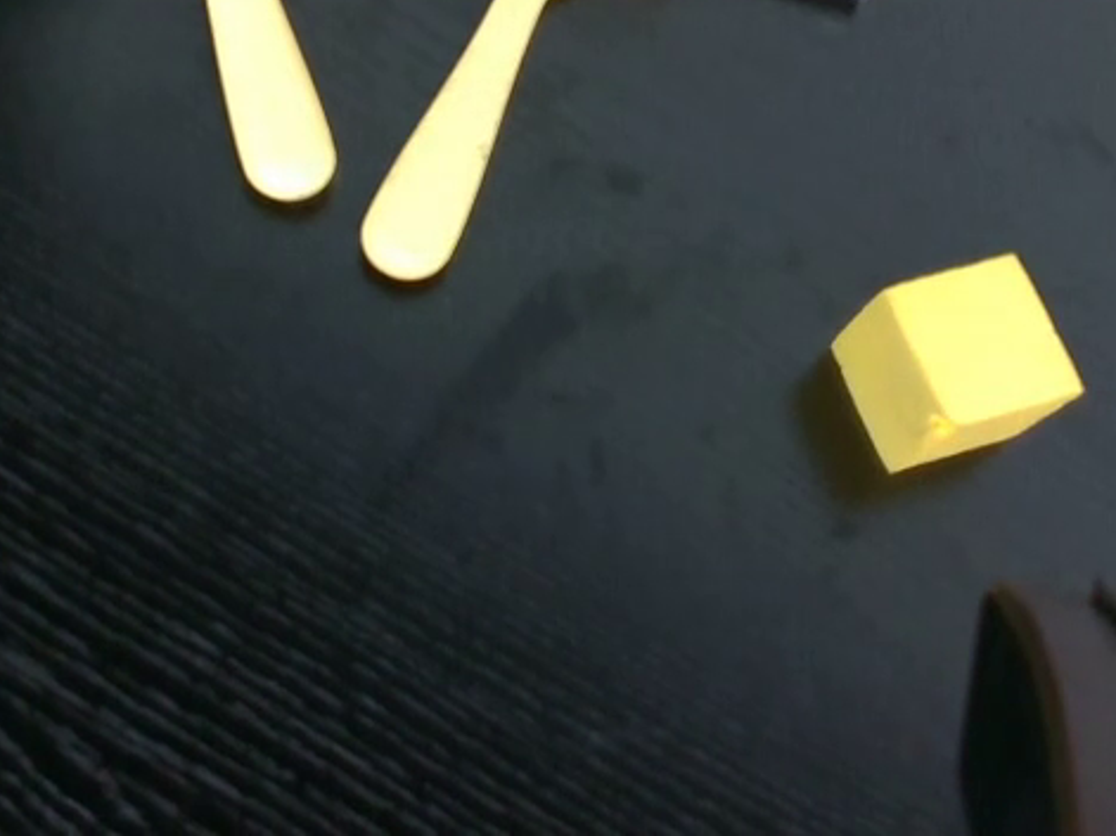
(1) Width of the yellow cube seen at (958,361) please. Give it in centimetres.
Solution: 5.0
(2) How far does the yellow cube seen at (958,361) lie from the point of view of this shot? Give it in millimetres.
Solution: 324
